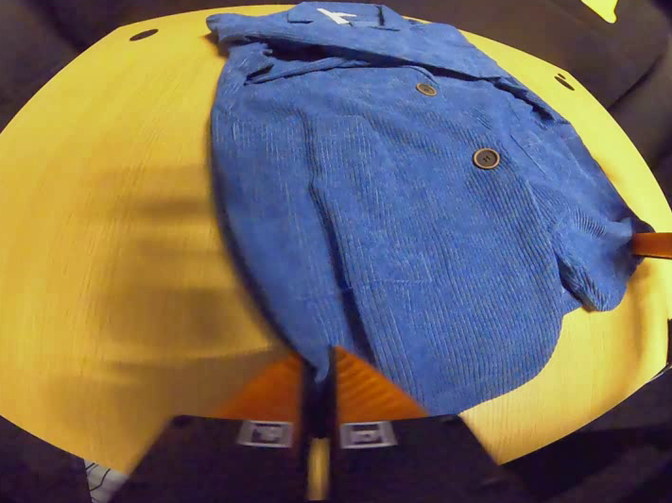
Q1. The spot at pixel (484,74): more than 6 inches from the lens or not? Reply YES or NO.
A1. YES

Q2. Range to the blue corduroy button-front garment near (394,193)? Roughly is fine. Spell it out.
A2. Eight inches

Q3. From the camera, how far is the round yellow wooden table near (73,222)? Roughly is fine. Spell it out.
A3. Seven inches

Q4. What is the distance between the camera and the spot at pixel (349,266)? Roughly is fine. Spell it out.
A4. Six inches

